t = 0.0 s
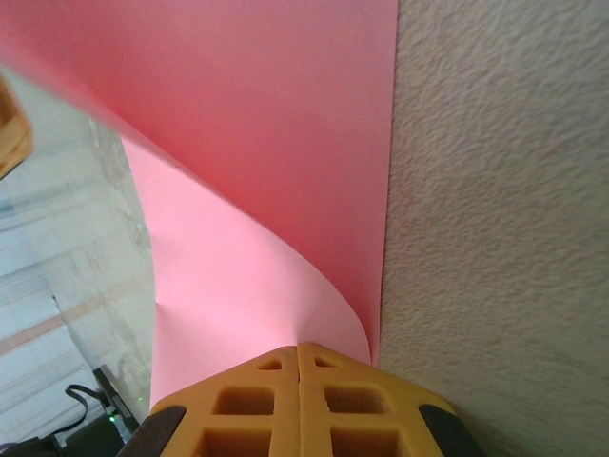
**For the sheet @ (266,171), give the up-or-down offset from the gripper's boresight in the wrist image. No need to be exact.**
49 mm up

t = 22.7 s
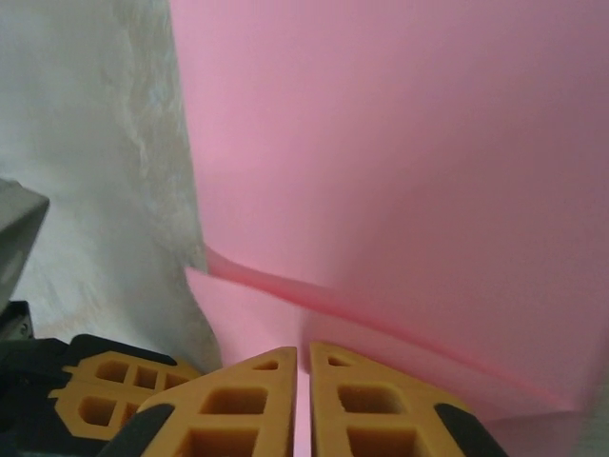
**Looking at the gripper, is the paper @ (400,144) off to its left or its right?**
Right

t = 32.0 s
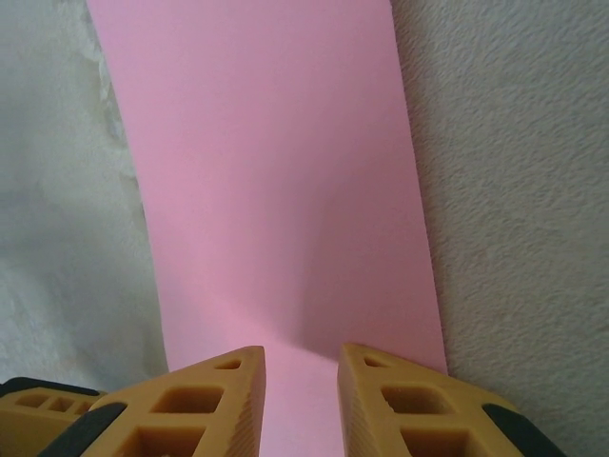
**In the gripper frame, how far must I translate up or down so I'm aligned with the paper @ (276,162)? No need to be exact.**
46 mm up

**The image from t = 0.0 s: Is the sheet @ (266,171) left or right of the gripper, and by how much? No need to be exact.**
7 mm to the left

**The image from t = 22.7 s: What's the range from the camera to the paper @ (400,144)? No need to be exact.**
About 70 mm

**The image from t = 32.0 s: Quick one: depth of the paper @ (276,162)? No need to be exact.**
About 90 mm

